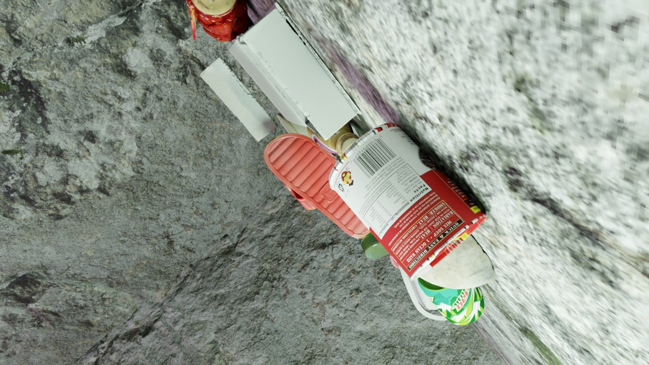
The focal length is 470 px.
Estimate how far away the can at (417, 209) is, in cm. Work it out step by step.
Edges: (350, 146), (452, 250)
Physical span across the line of sight ≈ 13.2 cm
Span in pixels = √((452 − 350)² + (250 − 146)²) = 146 px
Depth = focal length × physical span ÷ span in pixels = 470 × 13.2 ÷ 146 = 42.5 cm
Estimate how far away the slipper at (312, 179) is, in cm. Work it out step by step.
Edges: (278, 136), (365, 235)
Physical span across the line of sight ≈ 24.4 cm
Span in pixels = √((365 − 278)² + (235 − 136)²) = 132 px
Depth = focal length × physical span ÷ span in pixels = 470 × 24.4 ÷ 132 = 86.9 cm
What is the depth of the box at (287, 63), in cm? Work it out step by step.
Edges: (252, 25), (336, 132)
Physical span across the line of sight ≈ 20.6 cm
Span in pixels = √((336 − 252)² + (132 − 25)²) = 136 px
Depth = focal length × physical span ÷ span in pixels = 470 × 20.6 ÷ 136 = 71.2 cm
